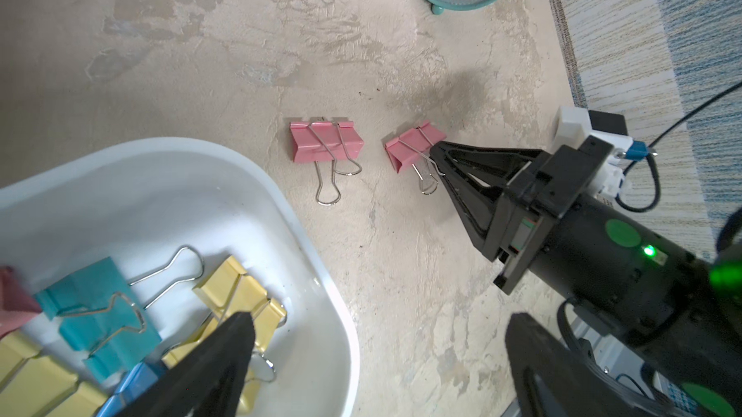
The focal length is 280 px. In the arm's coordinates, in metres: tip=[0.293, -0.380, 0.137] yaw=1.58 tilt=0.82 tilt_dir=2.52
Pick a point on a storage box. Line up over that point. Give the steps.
Storage box: at (317, 271)
Where the gripper would land: (325, 290)
Gap right in the picture ≈ -0.005 m
Gap up in the picture ≈ 0.009 m
Picture right, in the arm's axes = (cos(yaw), sin(yaw)) = (cos(1.58), sin(1.58)) = (-0.009, 1.000)
Picture up, in the arm's axes = (-sin(yaw), cos(yaw)) = (-1.000, -0.009)
Move = gap right * picture right + gap up * picture up = -0.005 * (-0.009, 1.000) + 0.009 * (-1.000, -0.009) = (-0.009, -0.005) m
Target = tip + move = (0.293, -0.380) + (-0.009, -0.005) = (0.284, -0.385) m
Distance to move = sqrt((-0.009)^2 + (-0.005)^2) = 0.010 m
Lined up to begin with (within 0.02 m)? 0.010 < 0.02, so yes
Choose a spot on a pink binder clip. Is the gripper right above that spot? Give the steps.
Pink binder clip: at (407, 143)
Where the gripper would land: (325, 290)
Gap right in the picture ≈ 0.092 m
Gap up in the picture ≈ 0.095 m
Picture right, in the arm's axes = (cos(yaw), sin(yaw)) = (cos(1.58), sin(1.58)) = (-0.009, 1.000)
Picture up, in the arm's axes = (-sin(yaw), cos(yaw)) = (-1.000, -0.009)
Move = gap right * picture right + gap up * picture up = 0.092 * (-0.009, 1.000) + 0.095 * (-1.000, -0.009) = (-0.096, 0.091) m
Target = tip + move = (0.293, -0.380) + (-0.096, 0.091) = (0.197, -0.289) m
Distance to move = sqrt((-0.096)^2 + 0.091^2) = 0.132 m
Lined up (within 0.02 m)? 0.132 >= 0.02, so no
